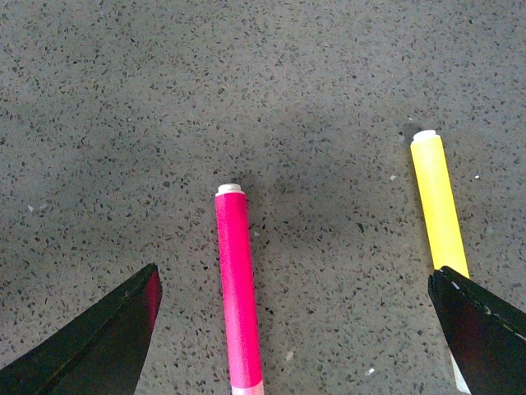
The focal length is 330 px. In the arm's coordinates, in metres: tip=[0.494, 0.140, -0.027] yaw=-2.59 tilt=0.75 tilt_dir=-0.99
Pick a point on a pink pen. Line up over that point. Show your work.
Pink pen: pixel (231, 199)
Where the gripper would land: (281, 276)
Error right in the image ≈ -0.025 m
Error up in the image ≈ 0.036 m
Image right, in the arm's axes = (cos(yaw), sin(yaw)) = (cos(-2.59), sin(-2.59)) = (-0.852, -0.524)
Image up, in the arm's axes = (-sin(yaw), cos(yaw)) = (0.524, -0.852)
Move = error right * image right + error up * image up = -0.025 * (-0.852, -0.524) + 0.036 * (0.524, -0.852) = (0.040, -0.018) m
New position = tip + move = (0.494, 0.140) + (0.040, -0.018) = (0.534, 0.122) m
Length of the move = sqrt(0.040^2 + (-0.018)^2) = 0.044 m
Lined up before the move (within 0.02 m)? 0.044 >= 0.02, so no
